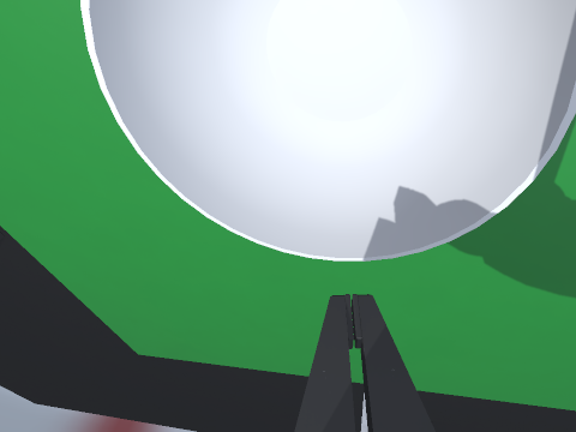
What is the depth value of point (369, 156), in m? Number only.
Answer:
0.213
Compute the norm of the vector from the bowl @ (343, 111) to point (58, 259). Give it in m. Number only.
Answer:
0.376
If I drew a straight line from point (61, 64) to point (412, 323), how long would it be, in m? Number only.
Answer:
0.357
